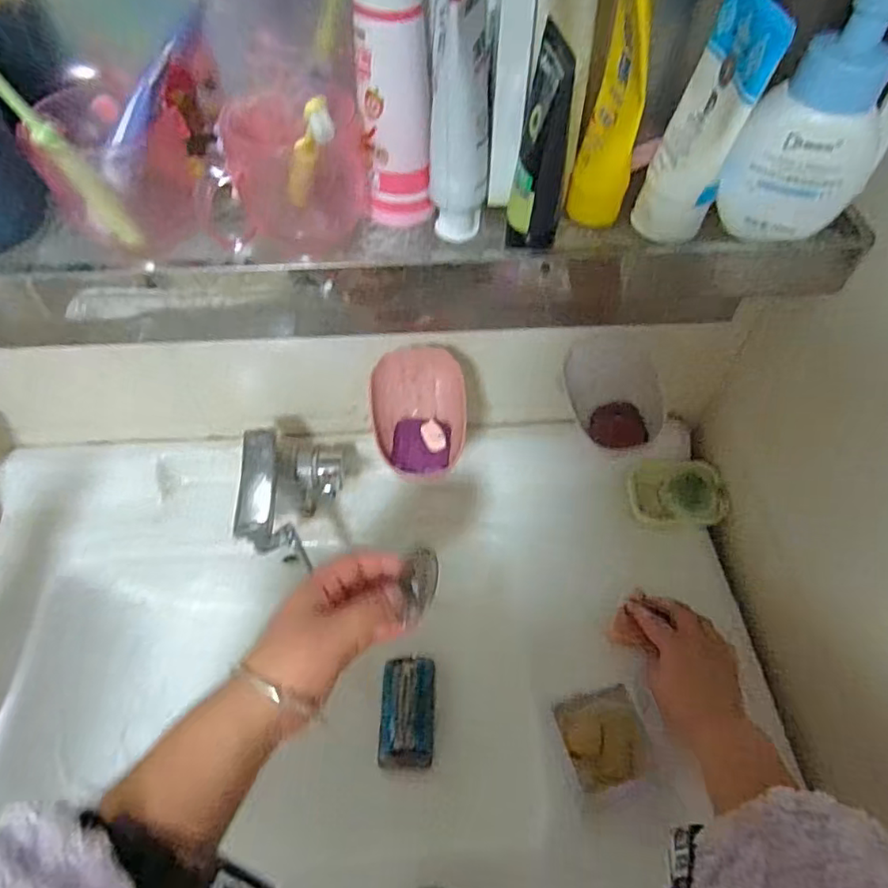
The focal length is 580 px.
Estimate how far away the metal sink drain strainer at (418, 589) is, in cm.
41.3
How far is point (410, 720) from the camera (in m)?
0.64
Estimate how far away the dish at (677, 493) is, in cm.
65.7
